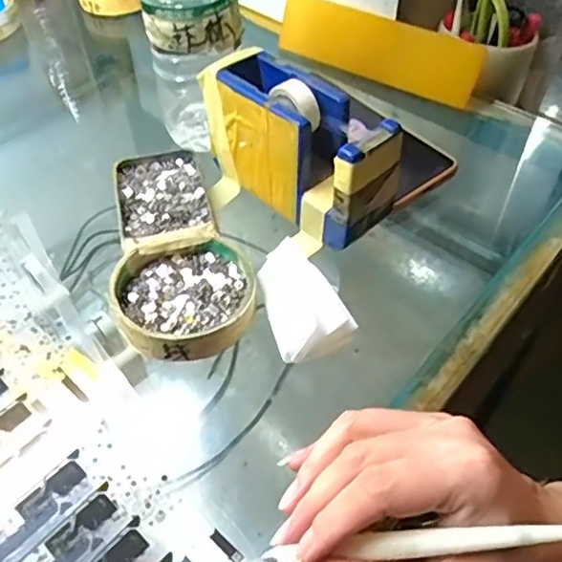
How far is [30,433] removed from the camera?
0.290 meters

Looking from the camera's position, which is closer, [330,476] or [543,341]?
[330,476]

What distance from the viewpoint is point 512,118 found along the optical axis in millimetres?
492

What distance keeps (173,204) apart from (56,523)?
212mm

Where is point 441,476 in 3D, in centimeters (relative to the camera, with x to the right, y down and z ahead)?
(6.2, 7.5, 22.6)

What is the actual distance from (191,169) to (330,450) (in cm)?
24.3

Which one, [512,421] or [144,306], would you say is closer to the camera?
[144,306]

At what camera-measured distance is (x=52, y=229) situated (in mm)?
642

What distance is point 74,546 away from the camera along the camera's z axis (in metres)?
0.262

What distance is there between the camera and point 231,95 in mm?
373

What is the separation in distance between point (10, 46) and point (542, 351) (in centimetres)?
122.3

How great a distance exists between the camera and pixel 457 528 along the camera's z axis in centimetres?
23.1

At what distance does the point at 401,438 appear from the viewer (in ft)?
0.833

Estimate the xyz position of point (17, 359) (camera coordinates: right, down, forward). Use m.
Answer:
(-0.144, 0.043, 0.321)

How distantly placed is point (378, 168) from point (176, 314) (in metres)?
0.146

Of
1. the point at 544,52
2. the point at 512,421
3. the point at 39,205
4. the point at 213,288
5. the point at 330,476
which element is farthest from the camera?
the point at 512,421

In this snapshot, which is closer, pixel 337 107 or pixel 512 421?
pixel 337 107

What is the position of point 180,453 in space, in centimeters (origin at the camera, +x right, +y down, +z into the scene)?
(-7.7, 13.2, 45.1)

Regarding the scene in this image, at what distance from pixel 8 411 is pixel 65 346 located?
4.5 cm

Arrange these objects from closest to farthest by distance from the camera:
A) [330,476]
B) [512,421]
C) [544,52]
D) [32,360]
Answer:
[330,476], [32,360], [544,52], [512,421]

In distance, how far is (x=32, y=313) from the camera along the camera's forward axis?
34.3 cm

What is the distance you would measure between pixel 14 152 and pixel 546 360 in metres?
1.213

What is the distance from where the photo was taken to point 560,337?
1.321 metres
